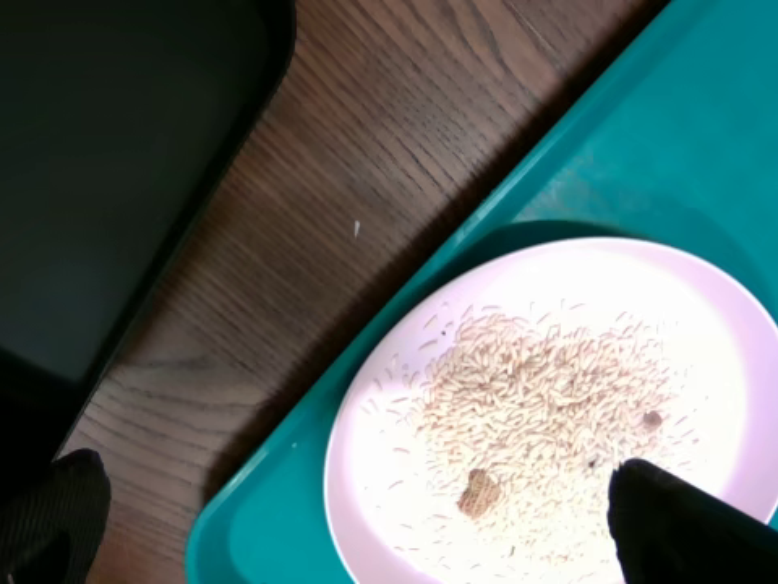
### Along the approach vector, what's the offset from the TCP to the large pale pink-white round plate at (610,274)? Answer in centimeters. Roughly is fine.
10 centimeters

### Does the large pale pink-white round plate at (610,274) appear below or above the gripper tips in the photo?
above

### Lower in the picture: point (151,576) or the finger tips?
point (151,576)

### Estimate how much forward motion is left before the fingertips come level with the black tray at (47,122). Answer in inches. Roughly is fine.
4 inches

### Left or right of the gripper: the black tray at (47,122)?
left

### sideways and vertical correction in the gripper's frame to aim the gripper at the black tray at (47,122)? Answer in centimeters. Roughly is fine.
10 centimeters left, then 5 centimeters up

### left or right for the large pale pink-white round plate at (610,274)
right

